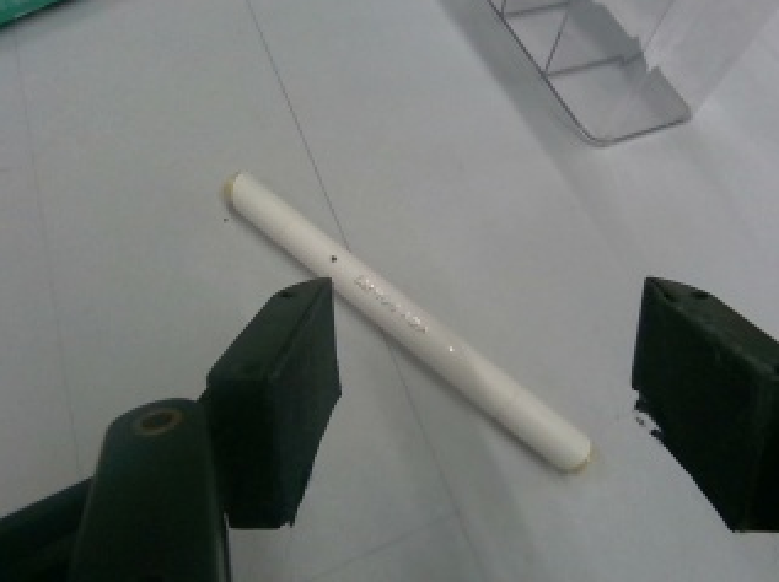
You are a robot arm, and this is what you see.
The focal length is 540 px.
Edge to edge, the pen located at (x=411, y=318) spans 0.5 inches.
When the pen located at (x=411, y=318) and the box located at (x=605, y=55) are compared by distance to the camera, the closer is the pen.
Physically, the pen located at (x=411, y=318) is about 5.7 inches in length.
